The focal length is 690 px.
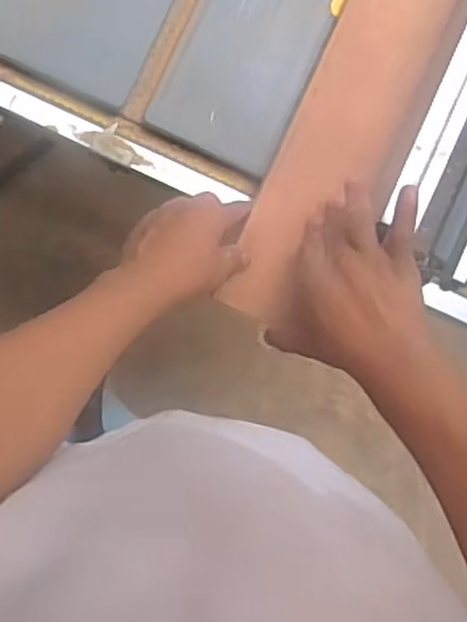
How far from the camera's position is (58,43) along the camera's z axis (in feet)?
2.03

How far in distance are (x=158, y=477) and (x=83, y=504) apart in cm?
5.5

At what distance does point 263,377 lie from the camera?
1523 millimetres

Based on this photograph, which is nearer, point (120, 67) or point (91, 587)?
point (91, 587)

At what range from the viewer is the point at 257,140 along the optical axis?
643mm

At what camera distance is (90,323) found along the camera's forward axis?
487 mm

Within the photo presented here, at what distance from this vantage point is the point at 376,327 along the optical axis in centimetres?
54.5

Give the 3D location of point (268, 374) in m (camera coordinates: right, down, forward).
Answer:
(0.064, 0.130, 1.526)

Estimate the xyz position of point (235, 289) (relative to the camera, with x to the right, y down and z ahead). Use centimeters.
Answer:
(-0.2, -2.1, 62.3)

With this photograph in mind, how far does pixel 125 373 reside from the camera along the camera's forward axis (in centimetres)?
150.3

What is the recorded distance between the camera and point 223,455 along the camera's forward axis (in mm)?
420

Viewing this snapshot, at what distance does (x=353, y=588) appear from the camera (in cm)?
32.4

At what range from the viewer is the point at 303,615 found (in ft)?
0.95

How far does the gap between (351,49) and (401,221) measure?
185 mm

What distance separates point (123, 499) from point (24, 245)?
3.804 ft

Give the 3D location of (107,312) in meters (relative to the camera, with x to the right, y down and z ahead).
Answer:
(-0.094, 0.000, 0.498)

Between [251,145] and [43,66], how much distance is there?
209 millimetres

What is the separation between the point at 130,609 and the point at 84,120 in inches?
18.86

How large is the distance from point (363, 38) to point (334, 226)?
18.1cm
